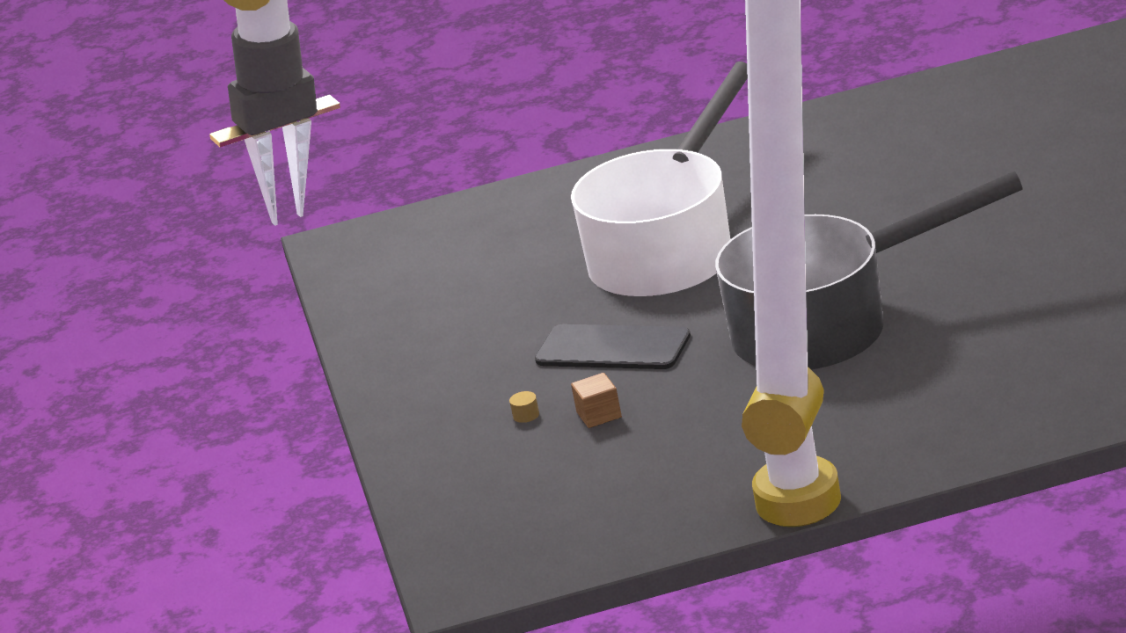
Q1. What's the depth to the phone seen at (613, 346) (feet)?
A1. Roughly 11.6 feet.

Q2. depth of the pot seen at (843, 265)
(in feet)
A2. About 11.6 feet.

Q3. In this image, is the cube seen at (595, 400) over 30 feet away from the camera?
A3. No.

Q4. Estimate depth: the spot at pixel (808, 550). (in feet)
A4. About 10.5 feet.

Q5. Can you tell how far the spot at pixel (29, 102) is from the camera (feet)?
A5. 20.7 feet.

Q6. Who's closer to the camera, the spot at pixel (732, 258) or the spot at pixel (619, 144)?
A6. That would be the spot at pixel (732, 258).

